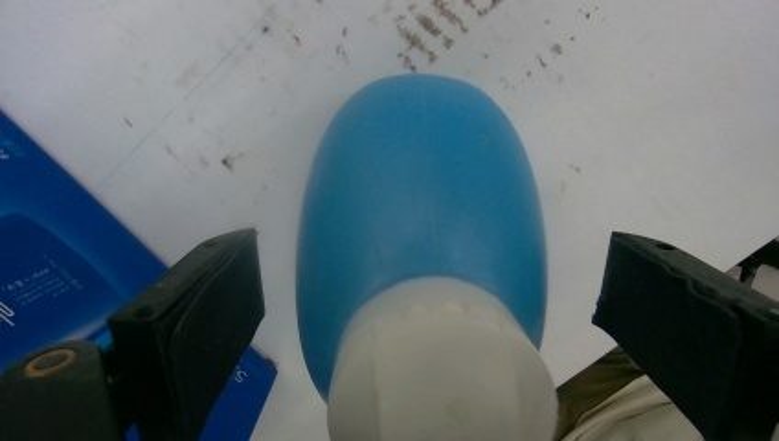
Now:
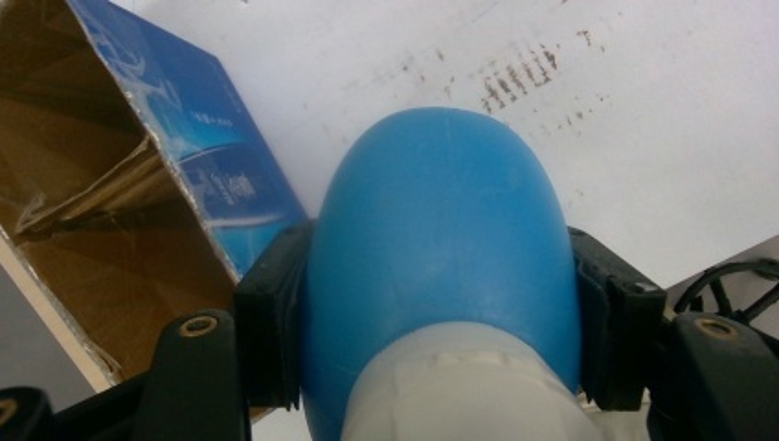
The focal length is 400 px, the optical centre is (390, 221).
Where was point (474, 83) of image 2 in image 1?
[381, 30]
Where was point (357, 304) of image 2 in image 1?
moved
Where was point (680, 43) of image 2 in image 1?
out of view
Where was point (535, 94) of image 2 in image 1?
[481, 29]
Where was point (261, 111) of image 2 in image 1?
[64, 143]
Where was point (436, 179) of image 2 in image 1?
moved
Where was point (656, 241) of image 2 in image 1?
[696, 214]
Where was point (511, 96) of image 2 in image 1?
[444, 40]
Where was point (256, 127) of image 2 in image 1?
[62, 171]
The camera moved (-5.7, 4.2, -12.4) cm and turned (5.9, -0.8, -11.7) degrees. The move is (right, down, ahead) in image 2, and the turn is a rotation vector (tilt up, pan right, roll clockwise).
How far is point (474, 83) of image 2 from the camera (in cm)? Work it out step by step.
Match in image 1: (381, 30)
Lens distortion: small
With the camera's turn undone = (381, 30) rotated by (-5.9, 0.8, 11.7) degrees = (420, 81)
Shift in x = 420 - 474 = -54 px
Pixels from centre = 420 - 390 = 30 px
Depth = (focal length · move right - pixels from centre · move ahead) / shift = (400 · (-5.7) - 30 · (-12.4)) / (-54) = (-2280 - (-372)) / (-54) = -1908 / (-54) = 35.3 cm
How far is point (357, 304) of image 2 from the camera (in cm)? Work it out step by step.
Match in image 1: it moved, so can't triangulate
Estimated depth ≈ 7.4 cm
